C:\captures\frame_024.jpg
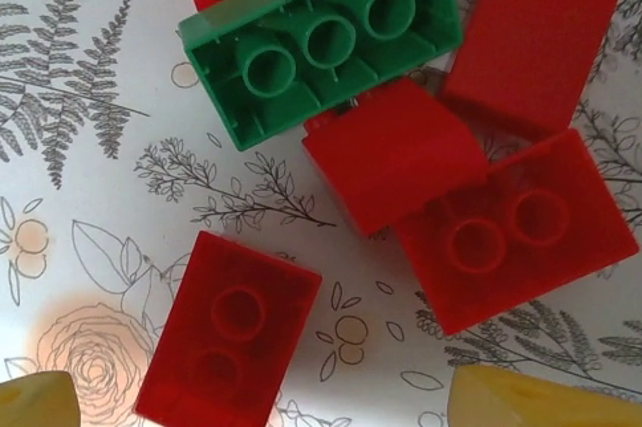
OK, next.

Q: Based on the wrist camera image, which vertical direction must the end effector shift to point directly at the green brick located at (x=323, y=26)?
up
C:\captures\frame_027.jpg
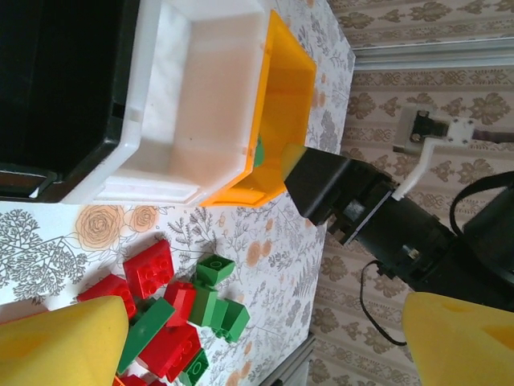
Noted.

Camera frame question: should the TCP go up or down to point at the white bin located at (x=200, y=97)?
up
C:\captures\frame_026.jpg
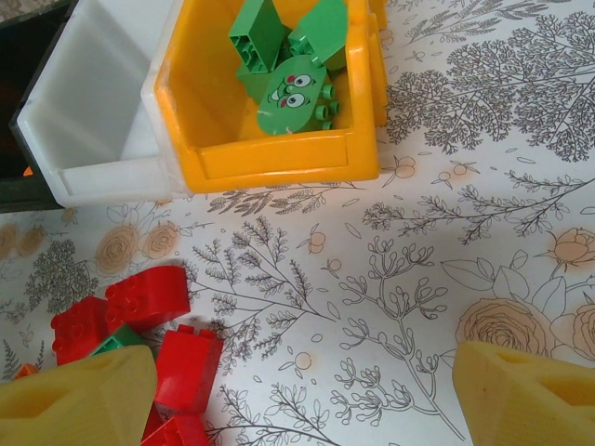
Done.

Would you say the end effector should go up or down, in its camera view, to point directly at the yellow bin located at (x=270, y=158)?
up
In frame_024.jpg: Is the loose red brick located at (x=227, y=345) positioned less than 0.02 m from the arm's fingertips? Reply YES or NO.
NO
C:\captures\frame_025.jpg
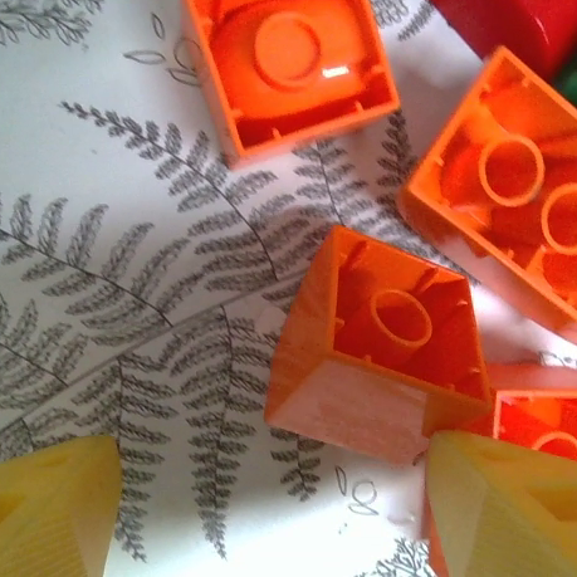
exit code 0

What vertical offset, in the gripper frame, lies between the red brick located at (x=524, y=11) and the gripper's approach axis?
up: 0.077 m
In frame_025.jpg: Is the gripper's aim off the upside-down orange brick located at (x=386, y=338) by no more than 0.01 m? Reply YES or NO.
NO
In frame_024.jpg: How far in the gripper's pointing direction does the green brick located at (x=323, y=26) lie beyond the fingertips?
approx. 0.064 m
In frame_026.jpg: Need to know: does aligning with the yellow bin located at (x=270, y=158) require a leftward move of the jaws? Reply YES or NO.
YES
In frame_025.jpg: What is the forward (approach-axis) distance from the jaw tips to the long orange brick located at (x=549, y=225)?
approx. 0.025 m
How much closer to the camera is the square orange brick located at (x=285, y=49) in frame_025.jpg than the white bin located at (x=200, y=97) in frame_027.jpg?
0.205 m
